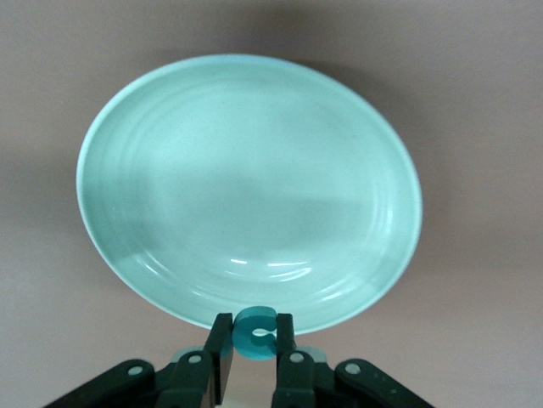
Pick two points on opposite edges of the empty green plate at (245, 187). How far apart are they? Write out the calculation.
True size ~ 19.0 cm
Edge pixels: (76, 183), (421, 203)
Size in pixels = sqrt((421 - 76)**2 + (203 - 183)**2) = 346 px
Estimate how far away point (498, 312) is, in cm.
25.7
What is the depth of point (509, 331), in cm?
26.8
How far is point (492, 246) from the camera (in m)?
0.221
